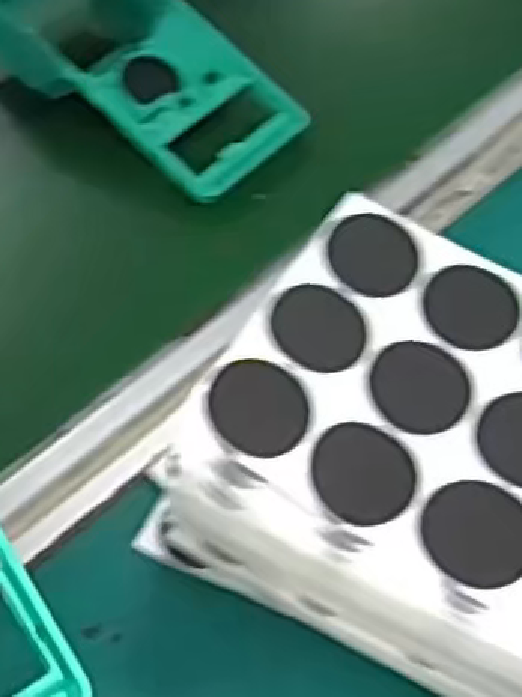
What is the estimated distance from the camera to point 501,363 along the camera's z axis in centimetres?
35.0

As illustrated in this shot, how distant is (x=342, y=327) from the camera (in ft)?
1.16

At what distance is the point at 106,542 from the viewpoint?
411mm

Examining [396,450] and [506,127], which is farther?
[506,127]

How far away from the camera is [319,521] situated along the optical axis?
316 millimetres

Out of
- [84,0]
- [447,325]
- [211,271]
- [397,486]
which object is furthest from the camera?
[84,0]

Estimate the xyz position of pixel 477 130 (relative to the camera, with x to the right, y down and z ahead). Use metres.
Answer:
(0.110, -0.112, 0.561)

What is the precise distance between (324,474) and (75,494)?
0.466 ft

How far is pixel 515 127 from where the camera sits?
0.56 meters

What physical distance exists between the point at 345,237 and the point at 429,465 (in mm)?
90

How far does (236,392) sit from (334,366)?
34 millimetres

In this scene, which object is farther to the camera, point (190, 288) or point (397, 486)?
point (190, 288)

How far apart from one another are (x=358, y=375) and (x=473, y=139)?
0.26 m

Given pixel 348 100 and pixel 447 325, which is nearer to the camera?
pixel 447 325

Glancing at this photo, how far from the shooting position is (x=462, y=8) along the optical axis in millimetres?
812

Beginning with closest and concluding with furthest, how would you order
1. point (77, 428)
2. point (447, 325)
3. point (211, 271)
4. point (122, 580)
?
point (447, 325) < point (122, 580) < point (77, 428) < point (211, 271)

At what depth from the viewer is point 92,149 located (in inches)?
22.68

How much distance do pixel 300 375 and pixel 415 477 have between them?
4.7 cm

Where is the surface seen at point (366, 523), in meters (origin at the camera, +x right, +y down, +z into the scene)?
(0.030, 0.051, 0.315)

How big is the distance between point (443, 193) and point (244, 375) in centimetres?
23.3

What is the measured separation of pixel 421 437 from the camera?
0.33 m

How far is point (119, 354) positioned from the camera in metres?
0.54

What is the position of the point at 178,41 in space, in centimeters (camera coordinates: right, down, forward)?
(-4.5, -16.6, 57.0)
